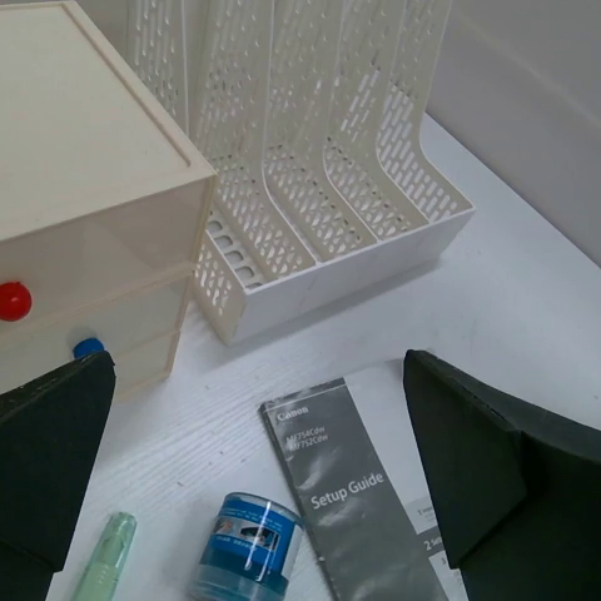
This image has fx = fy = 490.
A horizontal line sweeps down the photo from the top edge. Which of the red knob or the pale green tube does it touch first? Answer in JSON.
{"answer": "the red knob"}
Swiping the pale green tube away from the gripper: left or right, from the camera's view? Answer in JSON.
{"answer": "left"}
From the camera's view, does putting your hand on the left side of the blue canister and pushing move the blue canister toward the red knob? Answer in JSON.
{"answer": "no"}
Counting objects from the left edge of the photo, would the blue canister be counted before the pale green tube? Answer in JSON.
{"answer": "no"}
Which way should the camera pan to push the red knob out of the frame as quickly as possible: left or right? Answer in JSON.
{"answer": "right"}
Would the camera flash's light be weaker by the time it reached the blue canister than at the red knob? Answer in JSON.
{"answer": "yes"}
